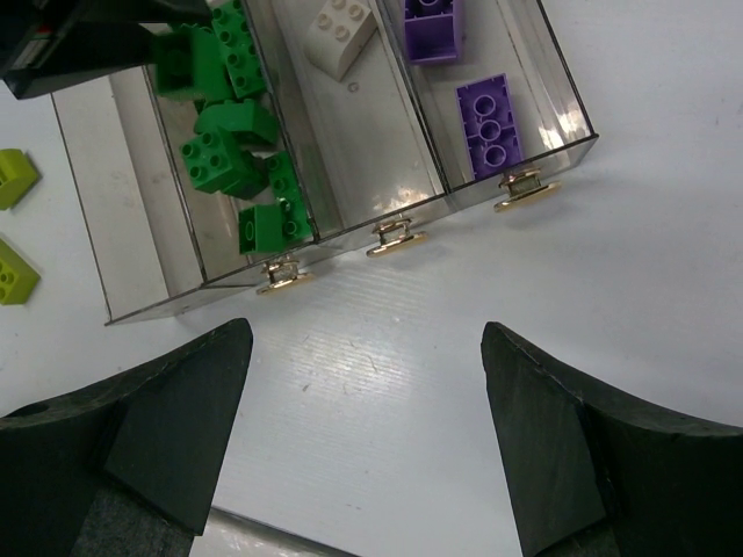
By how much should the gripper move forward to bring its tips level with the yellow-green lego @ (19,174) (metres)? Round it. About 0.23 metres, forward only.
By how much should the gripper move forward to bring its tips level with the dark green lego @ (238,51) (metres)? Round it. About 0.24 metres, forward only.
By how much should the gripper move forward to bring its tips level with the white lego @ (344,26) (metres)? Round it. About 0.24 metres, forward only.
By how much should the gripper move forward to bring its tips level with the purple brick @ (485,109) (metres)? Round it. About 0.18 metres, forward only.
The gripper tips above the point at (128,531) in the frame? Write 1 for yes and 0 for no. 1.
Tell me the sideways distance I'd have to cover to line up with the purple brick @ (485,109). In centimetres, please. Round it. For the purple brick @ (485,109): 7 centimetres right.
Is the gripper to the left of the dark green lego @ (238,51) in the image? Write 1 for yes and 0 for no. 0
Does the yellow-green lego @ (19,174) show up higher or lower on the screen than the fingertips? In the photo, the yellow-green lego @ (19,174) appears higher than the fingertips.
